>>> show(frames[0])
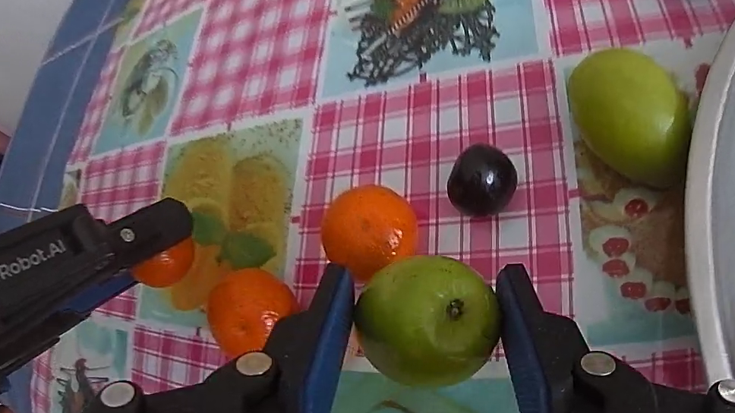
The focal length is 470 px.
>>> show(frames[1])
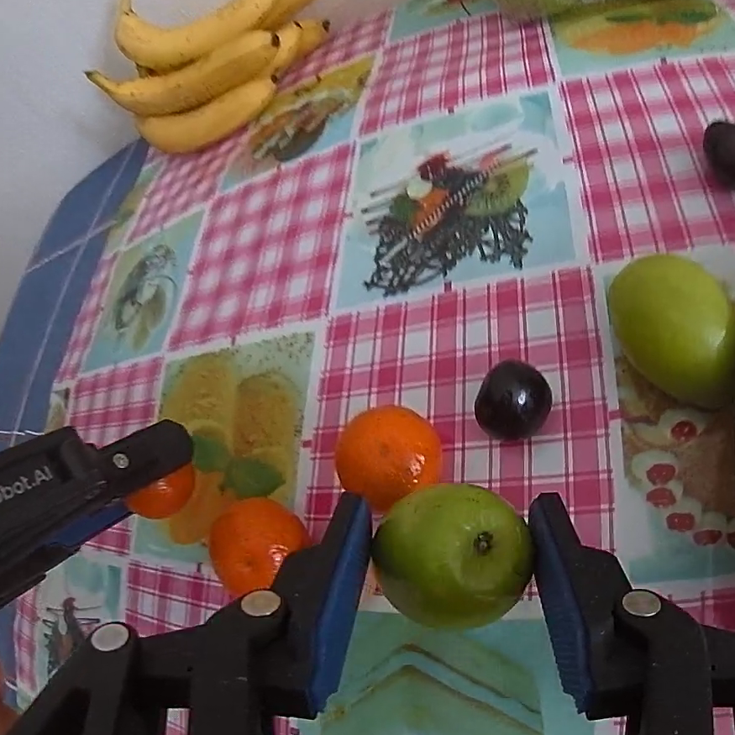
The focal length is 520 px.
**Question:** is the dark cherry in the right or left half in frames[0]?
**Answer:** right

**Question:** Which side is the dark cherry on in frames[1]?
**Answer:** right

